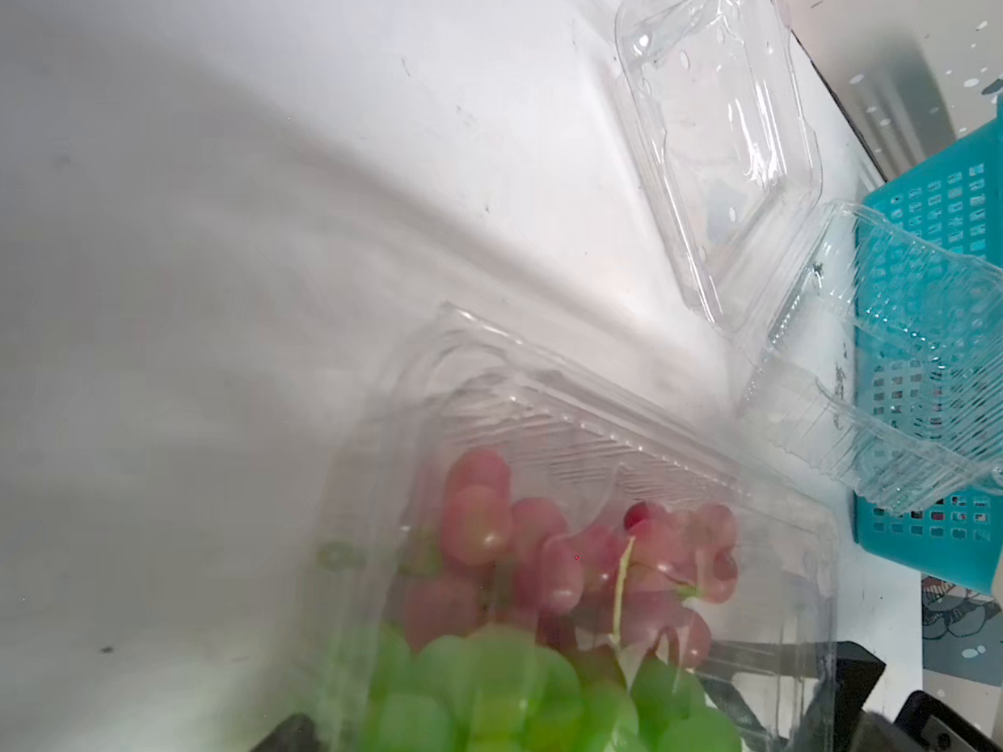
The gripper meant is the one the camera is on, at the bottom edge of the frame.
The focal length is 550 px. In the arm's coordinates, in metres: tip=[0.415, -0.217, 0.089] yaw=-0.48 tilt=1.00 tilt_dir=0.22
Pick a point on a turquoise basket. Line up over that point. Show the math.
Turquoise basket: pixel (950, 539)
Where the gripper would land: (374, 658)
Offset right in the picture ≈ 0.387 m
Offset up in the picture ≈ 0.006 m
Picture right, in the arm's axes = (cos(yaw), sin(yaw)) = (cos(-0.48), sin(-0.48)) = (0.887, -0.462)
Picture up, in the arm's axes = (-sin(yaw), cos(yaw)) = (0.462, 0.887)
Move = offset right · picture right + offset up · picture up = 0.387 · (0.887, -0.462) + 0.006 · (0.462, 0.887) = (0.346, -0.173) m
New position = tip + move = (0.415, -0.217) + (0.346, -0.173) = (0.761, -0.390) m
Distance to move = √(0.346² + (-0.173)²) = 0.387 m
Lined up before the move (within 0.02 m)? 0.387 ≥ 0.02, so no
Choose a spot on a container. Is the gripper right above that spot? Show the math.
Container: pixel (847, 308)
Where the gripper would land: (374, 658)
Offset right in the picture ≈ 0.392 m
Offset up in the picture ≈ 0.177 m
Picture right, in the arm's axes = (cos(yaw), sin(yaw)) = (cos(-0.48), sin(-0.48)) = (0.887, -0.462)
Picture up, in the arm's axes = (-sin(yaw), cos(yaw)) = (0.462, 0.887)
Move = offset right · picture right + offset up · picture up = 0.392 · (0.887, -0.462) + 0.177 · (0.462, 0.887) = (0.429, -0.024) m
New position = tip + move = (0.415, -0.217) + (0.429, -0.024) = (0.844, -0.241) m
Distance to move = √(0.429² + (-0.024)²) = 0.430 m
Lined up (within 0.02 m)? 0.430 ≥ 0.02, so no
